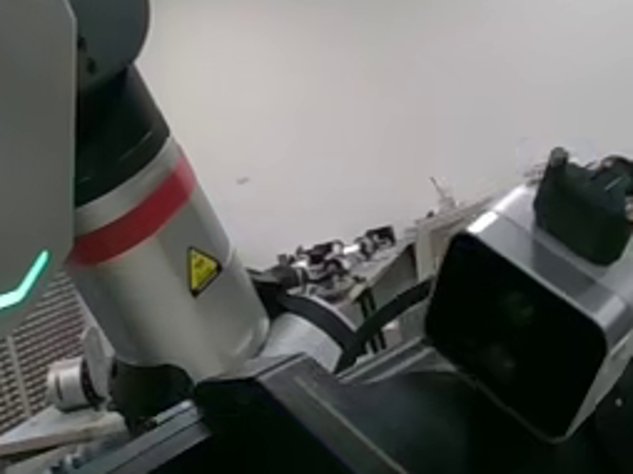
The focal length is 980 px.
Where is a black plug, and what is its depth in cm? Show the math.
Pixel: (599, 215)
Endpoints: (577, 252), (593, 166)
Size in the image = sqrt((593 - 577)^2 + (252 - 166)^2) = 87 px
Physical size: about 1.9 cm
Depth = focal length * physical size / size in the image = 980 * 1.9 / 87 = 21.4 cm
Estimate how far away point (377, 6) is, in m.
5.590
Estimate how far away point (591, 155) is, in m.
5.050
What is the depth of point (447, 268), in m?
0.226
